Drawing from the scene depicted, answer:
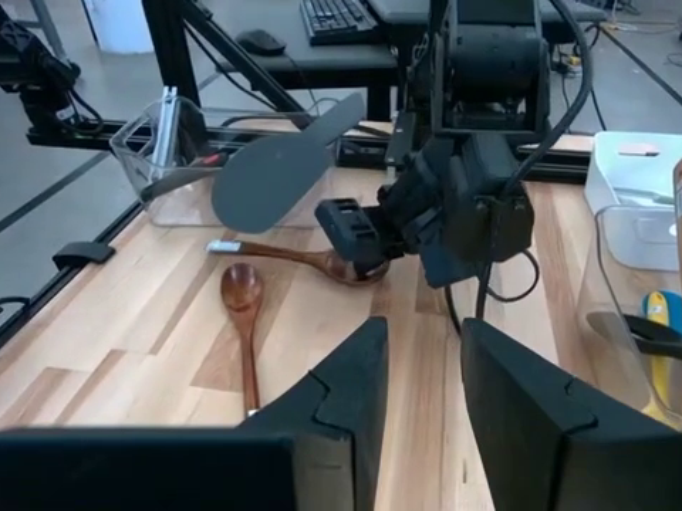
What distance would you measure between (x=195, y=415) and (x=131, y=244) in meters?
0.266

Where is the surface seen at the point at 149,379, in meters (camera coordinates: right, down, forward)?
(-0.159, 0.105, 0.402)

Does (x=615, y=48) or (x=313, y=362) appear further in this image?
(x=615, y=48)

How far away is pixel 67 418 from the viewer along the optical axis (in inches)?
14.88

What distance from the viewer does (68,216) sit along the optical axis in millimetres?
2299

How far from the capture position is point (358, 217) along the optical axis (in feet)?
1.291

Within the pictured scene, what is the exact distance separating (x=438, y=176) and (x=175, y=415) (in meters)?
0.281

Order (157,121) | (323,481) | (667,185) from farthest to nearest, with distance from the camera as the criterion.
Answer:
1. (157,121)
2. (667,185)
3. (323,481)

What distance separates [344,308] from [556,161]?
1.404 feet

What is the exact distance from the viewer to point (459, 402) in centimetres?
36.6

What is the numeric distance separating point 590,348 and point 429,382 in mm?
155

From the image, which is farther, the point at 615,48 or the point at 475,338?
the point at 615,48

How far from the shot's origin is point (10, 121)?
3.282 m

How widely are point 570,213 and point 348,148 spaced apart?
1.076ft

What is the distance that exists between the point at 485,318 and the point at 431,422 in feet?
0.424

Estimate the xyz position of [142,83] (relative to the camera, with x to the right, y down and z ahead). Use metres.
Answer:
(-1.414, -1.240, 3.454)

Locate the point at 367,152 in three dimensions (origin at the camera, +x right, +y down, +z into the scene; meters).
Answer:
(0.040, -0.152, 0.687)

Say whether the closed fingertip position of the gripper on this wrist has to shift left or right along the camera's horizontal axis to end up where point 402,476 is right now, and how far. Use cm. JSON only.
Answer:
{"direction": "right", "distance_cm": 2.4}

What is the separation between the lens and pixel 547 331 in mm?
420

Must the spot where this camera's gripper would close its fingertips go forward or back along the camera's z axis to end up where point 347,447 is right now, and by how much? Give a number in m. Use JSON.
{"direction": "back", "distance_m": 0.051}

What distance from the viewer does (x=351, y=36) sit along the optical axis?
1012 millimetres

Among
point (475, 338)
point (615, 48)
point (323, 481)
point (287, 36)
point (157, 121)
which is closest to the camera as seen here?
point (323, 481)

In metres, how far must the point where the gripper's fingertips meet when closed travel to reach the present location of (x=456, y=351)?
0.320

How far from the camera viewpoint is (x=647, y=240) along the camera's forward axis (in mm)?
458

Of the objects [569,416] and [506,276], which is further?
[506,276]

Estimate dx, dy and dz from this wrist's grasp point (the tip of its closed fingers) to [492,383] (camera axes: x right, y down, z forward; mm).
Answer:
(6, 3, -30)

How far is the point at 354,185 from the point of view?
25.82 inches
